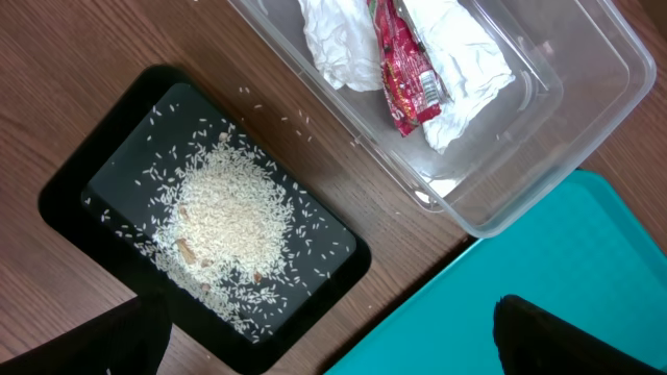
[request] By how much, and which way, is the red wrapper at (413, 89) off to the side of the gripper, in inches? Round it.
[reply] Right: 3 inches.
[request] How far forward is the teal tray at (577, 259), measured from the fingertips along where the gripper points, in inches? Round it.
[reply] 9 inches.
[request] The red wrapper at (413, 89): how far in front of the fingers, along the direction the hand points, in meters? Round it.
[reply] 0.26 meters.
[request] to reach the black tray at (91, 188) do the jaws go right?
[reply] Nope.
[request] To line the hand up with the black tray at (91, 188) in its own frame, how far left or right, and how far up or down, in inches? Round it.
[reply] Left: 10 inches and down: 3 inches.
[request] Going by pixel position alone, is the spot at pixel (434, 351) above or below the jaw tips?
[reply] Below.
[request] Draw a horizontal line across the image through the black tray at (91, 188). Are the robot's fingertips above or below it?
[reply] Below.
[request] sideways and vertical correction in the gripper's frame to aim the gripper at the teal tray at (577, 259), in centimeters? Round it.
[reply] Right: 28 centimeters and down: 17 centimeters.
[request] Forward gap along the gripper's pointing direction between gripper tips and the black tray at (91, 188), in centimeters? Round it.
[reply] 23 centimeters.
